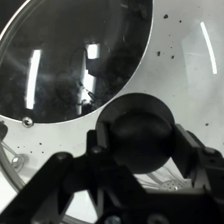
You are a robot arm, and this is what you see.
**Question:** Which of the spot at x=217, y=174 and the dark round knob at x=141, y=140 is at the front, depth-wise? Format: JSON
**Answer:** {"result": "spot at x=217, y=174"}

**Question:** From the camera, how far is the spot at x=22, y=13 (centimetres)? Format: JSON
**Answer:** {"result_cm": 18.4}

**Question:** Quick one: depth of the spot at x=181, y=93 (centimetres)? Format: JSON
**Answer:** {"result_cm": 38.2}

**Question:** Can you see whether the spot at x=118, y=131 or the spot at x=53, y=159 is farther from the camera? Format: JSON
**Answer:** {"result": "spot at x=118, y=131"}

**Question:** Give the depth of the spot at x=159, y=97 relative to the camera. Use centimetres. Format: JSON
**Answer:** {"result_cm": 38.5}

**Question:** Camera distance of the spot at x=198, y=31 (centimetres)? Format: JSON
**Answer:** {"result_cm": 34.4}

